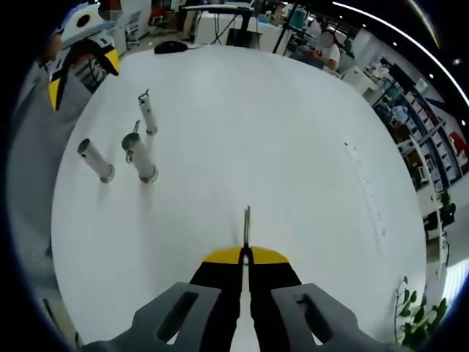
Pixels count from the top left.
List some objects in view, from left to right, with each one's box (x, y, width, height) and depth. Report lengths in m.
- white metal cylinder: [122, 133, 36, 50], 0.144 m
- white metal cylinder: [139, 89, 19, 47], 0.161 m

